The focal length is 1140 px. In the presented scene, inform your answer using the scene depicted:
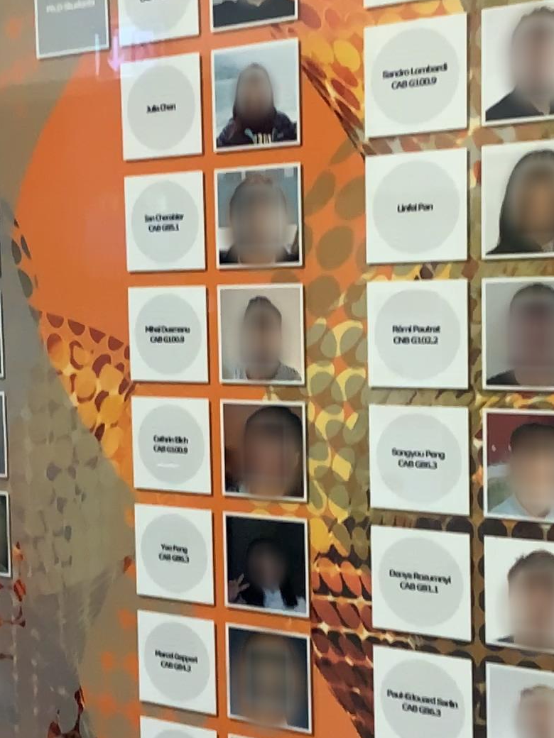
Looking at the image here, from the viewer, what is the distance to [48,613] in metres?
0.98

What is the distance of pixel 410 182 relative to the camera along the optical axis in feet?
2.58

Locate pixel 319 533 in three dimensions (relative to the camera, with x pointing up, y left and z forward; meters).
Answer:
(-0.12, -0.03, 0.84)

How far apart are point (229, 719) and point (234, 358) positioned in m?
0.28

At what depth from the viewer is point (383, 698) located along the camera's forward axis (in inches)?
32.5

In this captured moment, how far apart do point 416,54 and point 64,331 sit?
0.37m

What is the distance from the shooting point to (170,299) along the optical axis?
891 mm

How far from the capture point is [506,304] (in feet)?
2.48

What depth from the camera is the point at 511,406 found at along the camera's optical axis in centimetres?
76

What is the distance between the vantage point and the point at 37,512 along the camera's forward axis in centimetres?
98

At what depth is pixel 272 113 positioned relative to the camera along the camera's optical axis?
0.83 metres

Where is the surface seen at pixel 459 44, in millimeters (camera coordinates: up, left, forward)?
(218, -122, 762)

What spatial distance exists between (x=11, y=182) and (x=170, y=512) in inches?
12.3

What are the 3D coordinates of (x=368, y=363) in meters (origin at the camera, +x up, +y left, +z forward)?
(0.00, -0.07, 0.81)

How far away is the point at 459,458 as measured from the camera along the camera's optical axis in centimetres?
78
